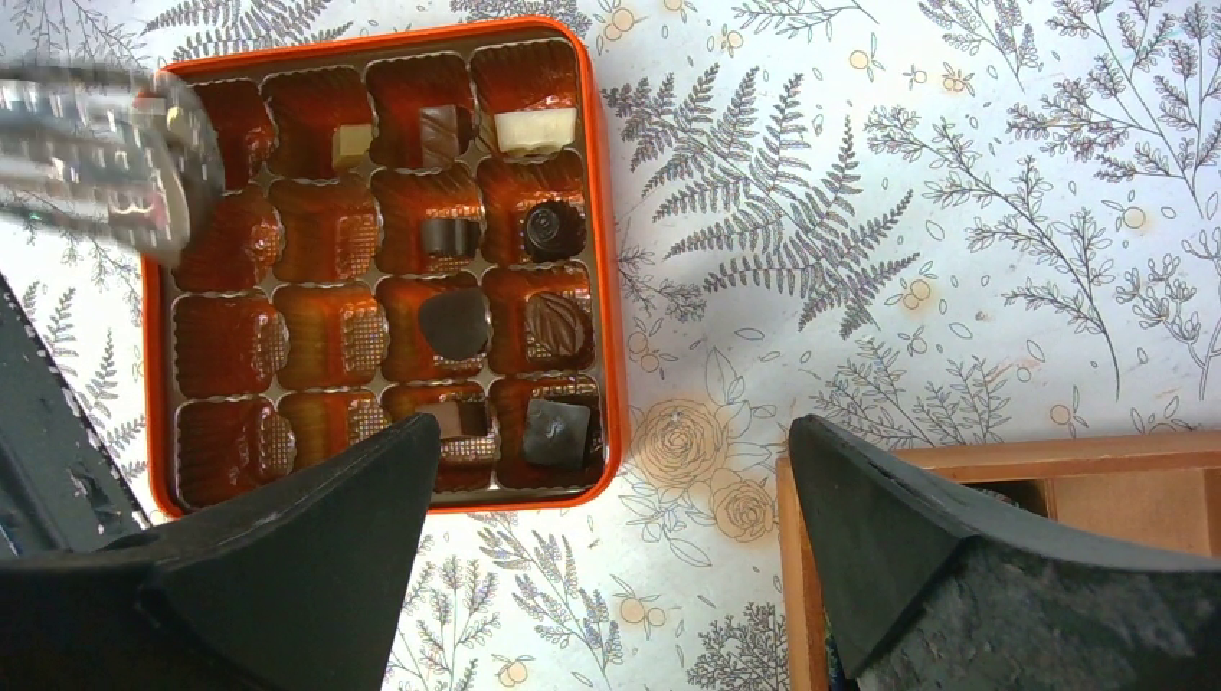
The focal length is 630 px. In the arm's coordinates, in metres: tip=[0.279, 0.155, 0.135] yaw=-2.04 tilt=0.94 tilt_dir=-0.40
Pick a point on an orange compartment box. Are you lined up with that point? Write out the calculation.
Orange compartment box: at (392, 288)
Going straight down, the gripper lands at: (643, 411)
Error right in the picture ≈ -0.099 m
Error up in the picture ≈ 0.051 m
Picture right, in the arm's axes = (cos(yaw), sin(yaw)) = (cos(-2.04), sin(-2.04)) = (-0.452, -0.892)
Picture up, in the arm's axes = (-sin(yaw), cos(yaw)) = (0.892, -0.452)
Move = error right × picture right + error up × picture up = -0.099 × (-0.452, -0.892) + 0.051 × (0.892, -0.452) = (0.090, 0.065) m
Target = tip + move = (0.279, 0.155) + (0.090, 0.065) = (0.369, 0.220) m
Distance to move = √(0.090² + 0.065²) = 0.111 m
Lined up (within 0.02 m)? 0.111 ≥ 0.02, so no
